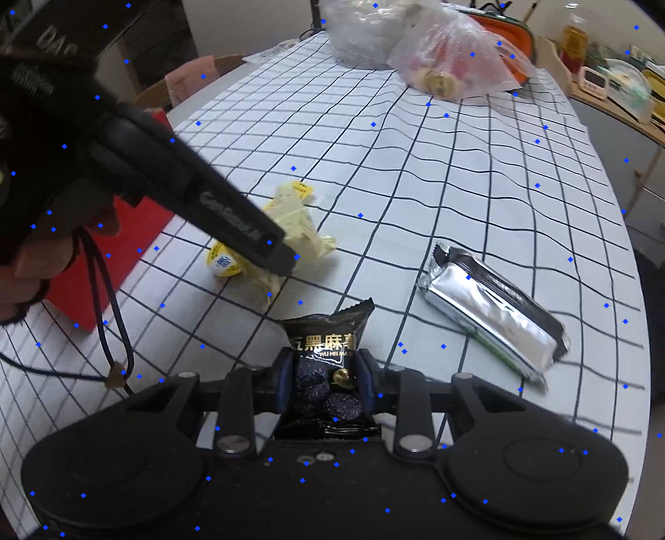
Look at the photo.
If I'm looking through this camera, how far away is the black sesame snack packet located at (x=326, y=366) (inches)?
5.1 in

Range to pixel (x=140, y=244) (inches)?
10.6 in

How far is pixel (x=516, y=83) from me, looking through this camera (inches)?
12.3 in

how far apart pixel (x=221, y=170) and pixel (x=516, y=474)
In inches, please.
15.0 in

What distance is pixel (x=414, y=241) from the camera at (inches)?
9.6 in

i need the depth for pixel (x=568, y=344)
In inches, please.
6.7 in

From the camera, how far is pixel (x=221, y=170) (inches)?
13.4 in

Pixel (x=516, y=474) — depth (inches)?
1.6 in

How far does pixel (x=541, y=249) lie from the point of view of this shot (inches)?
8.7 in

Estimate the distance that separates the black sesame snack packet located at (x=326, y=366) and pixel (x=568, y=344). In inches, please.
7.0 in

